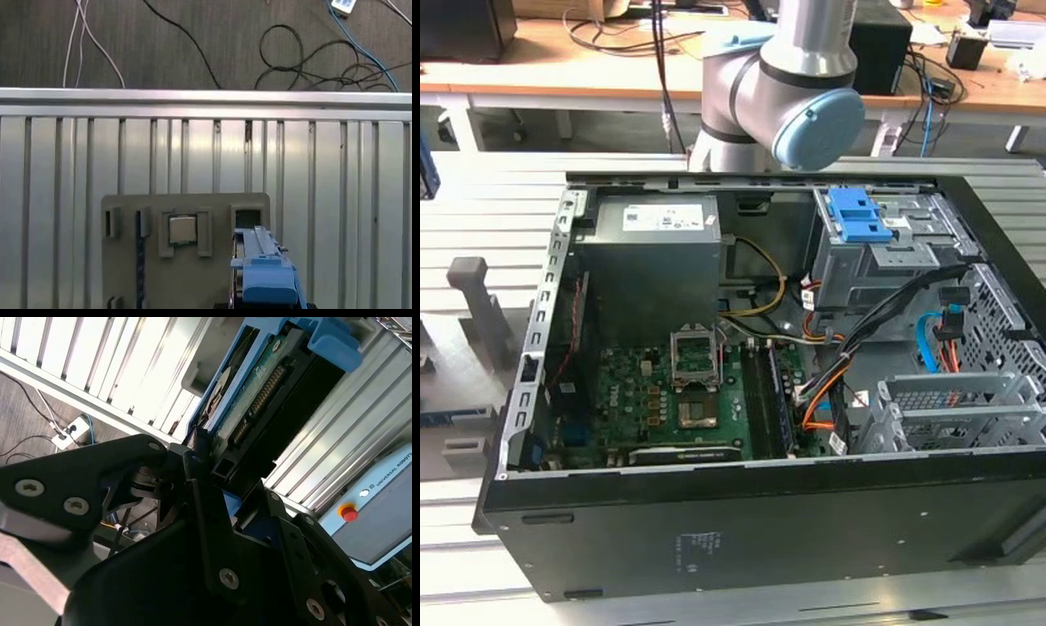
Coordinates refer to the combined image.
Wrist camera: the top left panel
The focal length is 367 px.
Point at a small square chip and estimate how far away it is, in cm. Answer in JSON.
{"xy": [183, 230], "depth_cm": 44.1}
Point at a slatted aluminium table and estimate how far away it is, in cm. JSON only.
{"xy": [407, 230], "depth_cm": 46.1}
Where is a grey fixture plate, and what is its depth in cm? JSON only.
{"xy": [184, 269], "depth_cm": 44.9}
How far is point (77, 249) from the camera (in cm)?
45.8
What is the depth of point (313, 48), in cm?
132.2
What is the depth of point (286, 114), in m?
0.462
